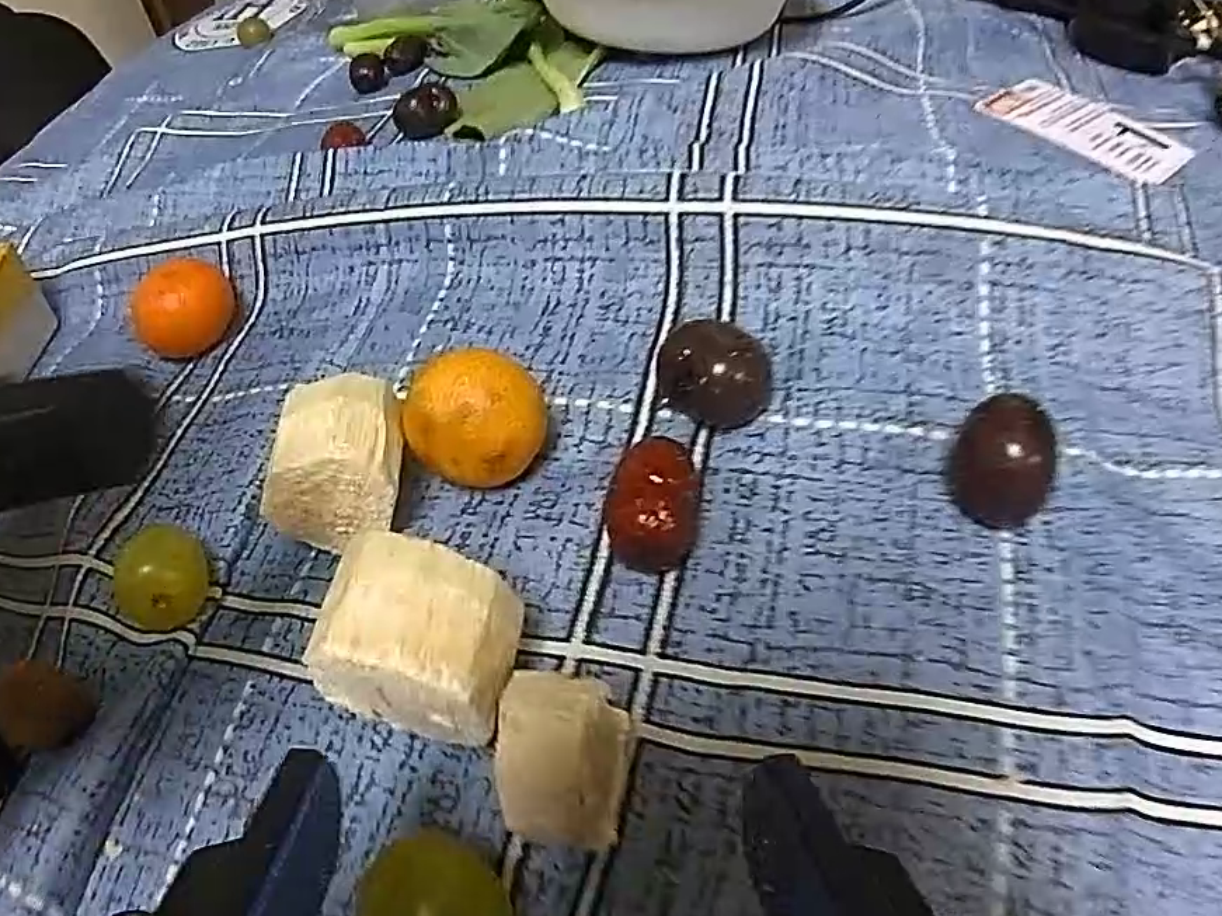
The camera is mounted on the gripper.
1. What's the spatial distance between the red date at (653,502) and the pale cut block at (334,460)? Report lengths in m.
around 0.067 m
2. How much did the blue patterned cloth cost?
Can't tell from the photo.
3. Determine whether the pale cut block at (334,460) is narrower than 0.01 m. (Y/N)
N
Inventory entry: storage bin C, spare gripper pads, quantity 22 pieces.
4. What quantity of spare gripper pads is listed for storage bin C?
The entry lists 22 pieces.
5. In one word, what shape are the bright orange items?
Round.
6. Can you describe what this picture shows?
Small round and oval fruit-like items in orange, red, dark brown and green lie with pale cut chunks on a blue patterned cloth, with green leaves in the background and dark gripper fingers at the bottom edge.
